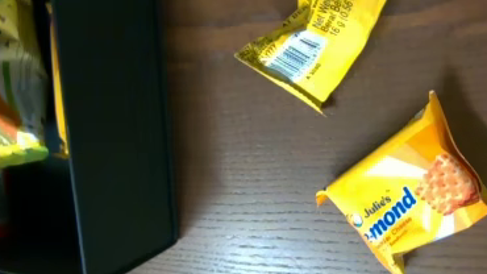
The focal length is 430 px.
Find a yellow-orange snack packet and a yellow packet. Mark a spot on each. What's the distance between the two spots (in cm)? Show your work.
Yellow-orange snack packet: at (411, 196), depth ~ 19.4 cm
Yellow packet: at (302, 55), depth ~ 19.4 cm
Gap in the image plane ~ 8.1 cm
Depth gap = 19.4 - 19.4 = 0.0 cm
Total distance = sqrt(gap in the image plane**2 + depth gap**2) = sqrt(8.1**2 + 0.0**2) = 8.1 cm
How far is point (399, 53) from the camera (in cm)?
21.0
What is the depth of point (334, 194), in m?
0.21
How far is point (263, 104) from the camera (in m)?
0.24
